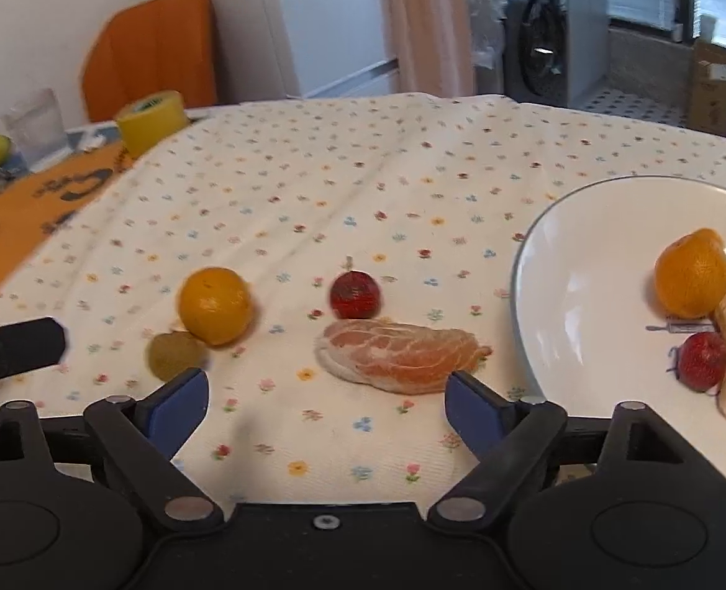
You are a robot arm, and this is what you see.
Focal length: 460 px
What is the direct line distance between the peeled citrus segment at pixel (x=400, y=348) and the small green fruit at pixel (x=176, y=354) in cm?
10.5 cm
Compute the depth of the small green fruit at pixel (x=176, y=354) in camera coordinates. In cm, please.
20.6 cm
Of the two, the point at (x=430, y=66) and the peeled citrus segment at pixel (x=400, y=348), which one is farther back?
the point at (x=430, y=66)
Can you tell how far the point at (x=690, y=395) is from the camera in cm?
16.4 cm
